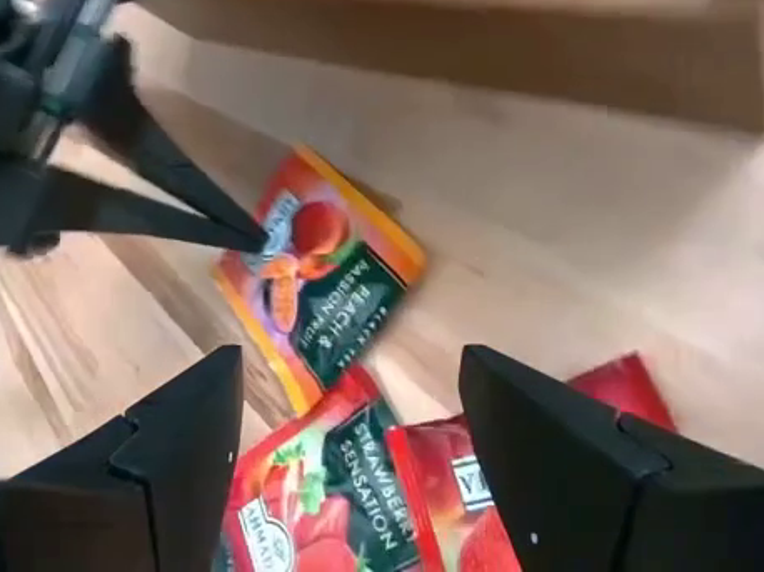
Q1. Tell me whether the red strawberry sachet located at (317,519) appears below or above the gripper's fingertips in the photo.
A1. below

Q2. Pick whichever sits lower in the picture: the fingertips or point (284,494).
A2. point (284,494)

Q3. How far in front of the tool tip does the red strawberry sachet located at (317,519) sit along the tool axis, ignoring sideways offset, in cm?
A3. 2.7cm

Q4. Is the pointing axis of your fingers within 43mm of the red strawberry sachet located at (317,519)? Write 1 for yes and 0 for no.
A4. 0

